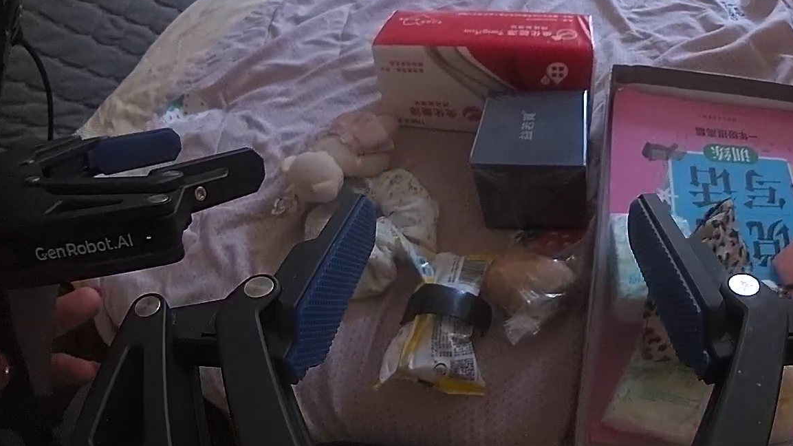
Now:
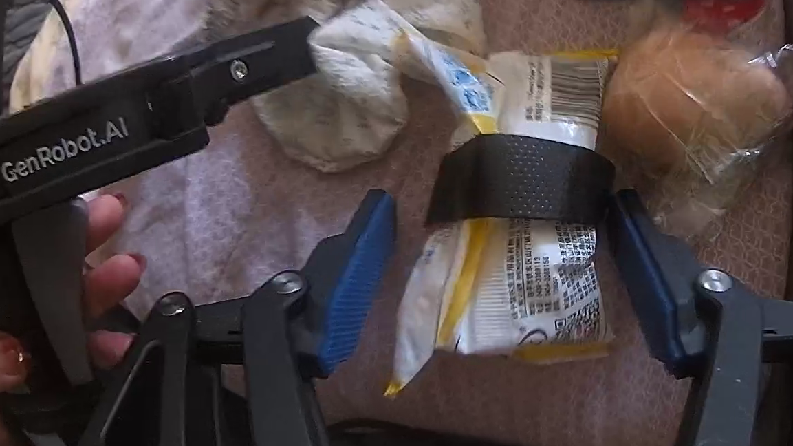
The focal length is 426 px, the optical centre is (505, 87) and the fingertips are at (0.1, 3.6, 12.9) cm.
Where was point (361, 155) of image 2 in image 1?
[372, 291]
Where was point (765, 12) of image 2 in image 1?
[585, 237]
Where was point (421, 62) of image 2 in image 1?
[405, 252]
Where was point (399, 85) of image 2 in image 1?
[394, 261]
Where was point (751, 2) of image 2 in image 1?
[579, 232]
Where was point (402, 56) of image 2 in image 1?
[397, 248]
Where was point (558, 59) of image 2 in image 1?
[468, 257]
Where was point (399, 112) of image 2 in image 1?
[393, 274]
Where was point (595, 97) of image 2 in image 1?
[480, 275]
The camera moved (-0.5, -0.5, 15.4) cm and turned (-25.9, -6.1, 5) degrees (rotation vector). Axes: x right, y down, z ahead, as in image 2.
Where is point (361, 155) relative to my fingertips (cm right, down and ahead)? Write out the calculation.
Same point in image 1: (372, 291)
Lens distortion: too large to triangulate
Estimated depth ≈ 12.9 cm
Right of the camera ≈ -4.6 cm
Down from the camera ≈ 2.2 cm
From the fingertips = (right, down, depth) - fingertips = (-4.6, 2.2, 12.9) - (0.1, 3.6, 12.9) = (-4.7, -1.4, 0.0) cm
Would closing now pinch that exact spot? maybe
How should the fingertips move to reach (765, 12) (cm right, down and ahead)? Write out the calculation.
Same point in image 1: (585, 237)
Lens distortion: too large to triangulate
Estimated depth ≈ 13.1 cm
Right of the camera ≈ 9.4 cm
Down from the camera ≈ -2.7 cm
From the fingertips = (right, down, depth) - fingertips = (9.4, -2.7, 13.1) - (0.1, 3.6, 12.9) = (9.3, -6.3, 0.2) cm
Would closing now pinch that exact spot? no
